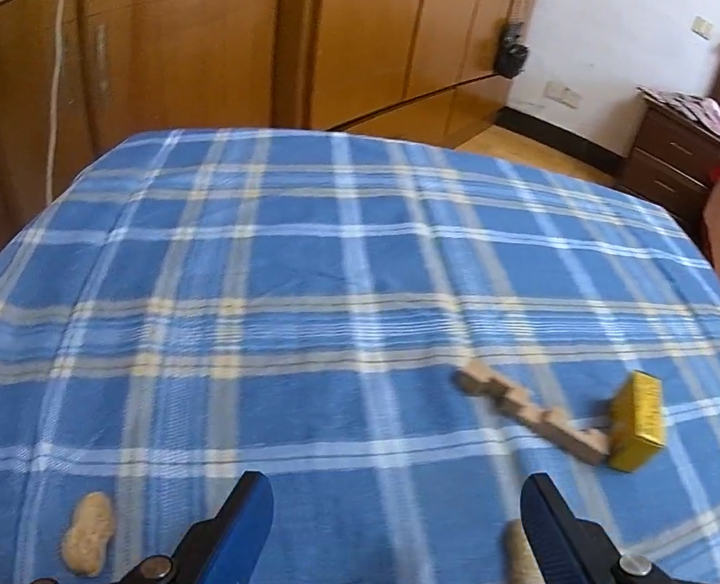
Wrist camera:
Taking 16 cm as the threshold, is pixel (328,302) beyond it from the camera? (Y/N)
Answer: Y
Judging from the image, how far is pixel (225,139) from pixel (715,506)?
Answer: ~43.9 cm
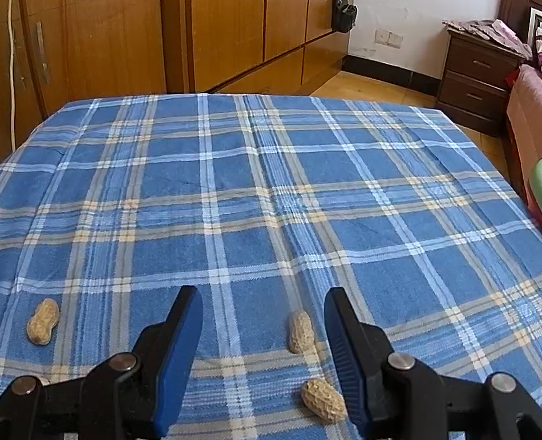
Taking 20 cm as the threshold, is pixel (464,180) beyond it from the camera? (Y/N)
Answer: Y
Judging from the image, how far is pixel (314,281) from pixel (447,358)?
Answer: ~10.4 cm
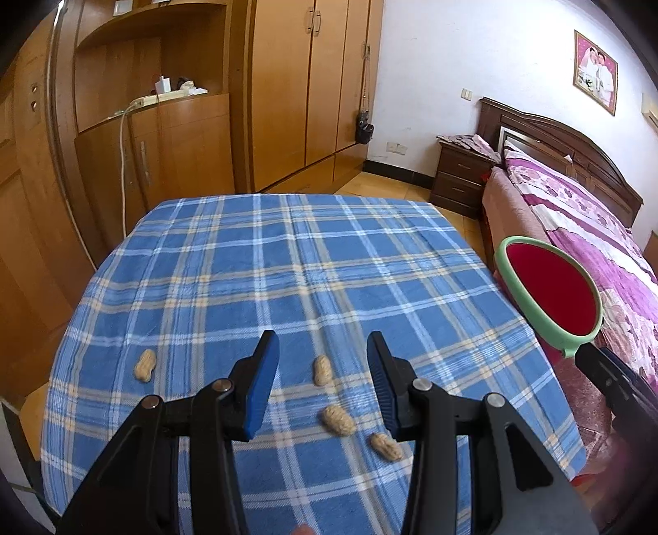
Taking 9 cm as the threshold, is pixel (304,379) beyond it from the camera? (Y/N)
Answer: Y
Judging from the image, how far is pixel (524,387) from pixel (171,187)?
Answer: ~93.5 cm
